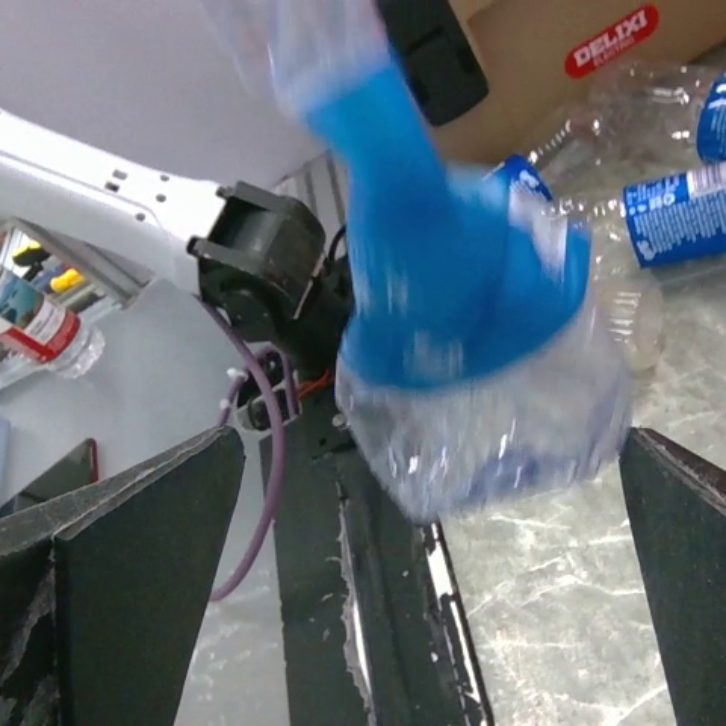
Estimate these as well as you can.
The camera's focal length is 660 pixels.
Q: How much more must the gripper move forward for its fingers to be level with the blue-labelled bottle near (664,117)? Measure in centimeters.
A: Around 34.3 centimeters.
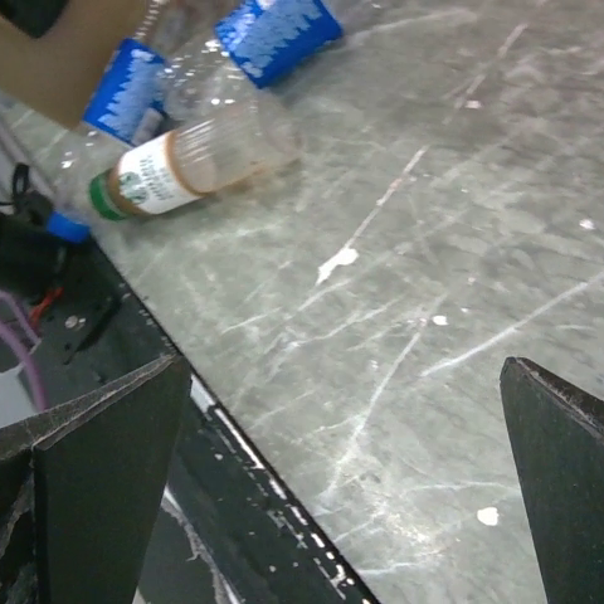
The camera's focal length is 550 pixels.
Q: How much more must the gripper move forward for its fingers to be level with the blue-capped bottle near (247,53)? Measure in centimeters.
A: Around 30.2 centimeters.
